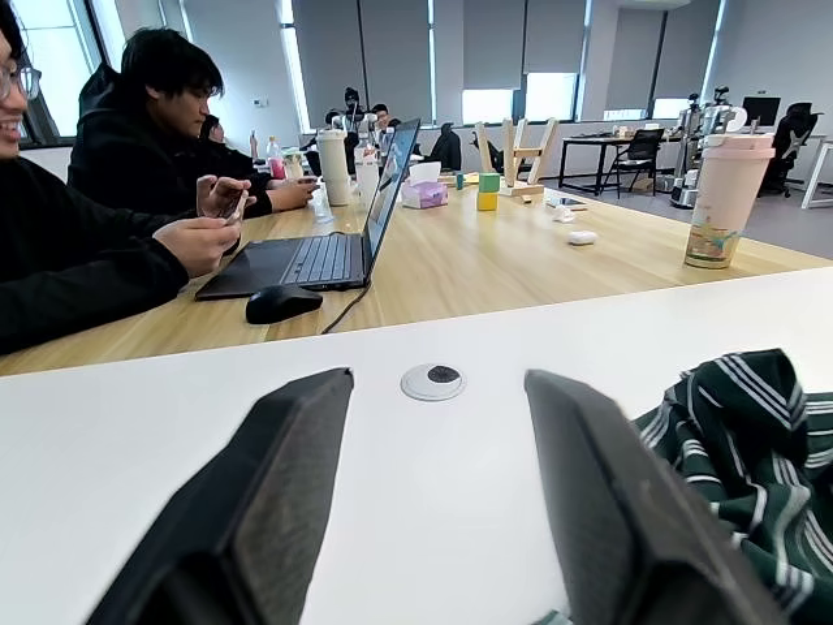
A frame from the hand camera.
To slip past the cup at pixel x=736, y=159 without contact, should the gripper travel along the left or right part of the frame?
left
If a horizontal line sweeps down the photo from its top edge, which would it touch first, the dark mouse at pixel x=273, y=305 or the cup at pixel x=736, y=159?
the cup
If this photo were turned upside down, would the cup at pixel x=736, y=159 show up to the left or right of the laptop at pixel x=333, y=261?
left
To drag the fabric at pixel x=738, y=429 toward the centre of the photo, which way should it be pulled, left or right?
left
